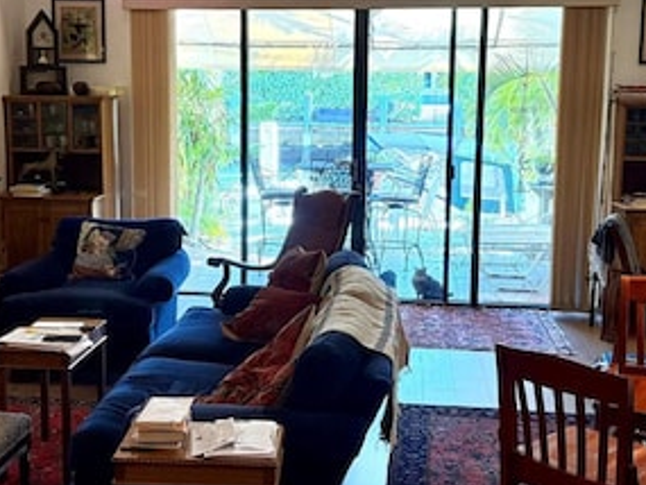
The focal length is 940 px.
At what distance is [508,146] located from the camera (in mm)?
7114

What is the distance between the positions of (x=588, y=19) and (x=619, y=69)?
43cm

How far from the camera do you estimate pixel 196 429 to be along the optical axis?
10.5 ft

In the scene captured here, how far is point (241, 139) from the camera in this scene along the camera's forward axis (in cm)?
722

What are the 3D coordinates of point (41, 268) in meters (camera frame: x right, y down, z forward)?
(-1.74, 0.16, 5.76)

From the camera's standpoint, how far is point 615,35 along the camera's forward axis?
6817 mm

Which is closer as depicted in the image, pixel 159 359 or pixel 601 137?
pixel 159 359

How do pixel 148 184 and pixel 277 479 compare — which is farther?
pixel 148 184

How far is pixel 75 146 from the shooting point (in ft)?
22.6

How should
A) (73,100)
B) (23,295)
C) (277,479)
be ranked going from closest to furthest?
(277,479) < (23,295) < (73,100)

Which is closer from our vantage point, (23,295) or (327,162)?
(23,295)

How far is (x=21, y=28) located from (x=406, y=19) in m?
2.89

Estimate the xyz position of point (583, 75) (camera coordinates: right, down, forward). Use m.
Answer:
(1.86, -1.20, 6.87)

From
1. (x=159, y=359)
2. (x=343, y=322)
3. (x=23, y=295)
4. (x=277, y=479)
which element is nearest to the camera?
(x=277, y=479)

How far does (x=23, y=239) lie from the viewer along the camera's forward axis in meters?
6.68

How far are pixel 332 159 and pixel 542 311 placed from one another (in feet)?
6.37

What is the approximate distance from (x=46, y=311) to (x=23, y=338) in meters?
1.01

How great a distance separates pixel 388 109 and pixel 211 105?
1351 mm

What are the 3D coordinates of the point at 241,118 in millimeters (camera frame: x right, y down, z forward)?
(-631, -952, 7191)

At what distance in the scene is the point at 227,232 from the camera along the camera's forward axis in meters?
7.37

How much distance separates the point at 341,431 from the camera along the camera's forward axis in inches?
135

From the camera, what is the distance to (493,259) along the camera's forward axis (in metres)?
7.35

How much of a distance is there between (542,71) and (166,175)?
9.52ft
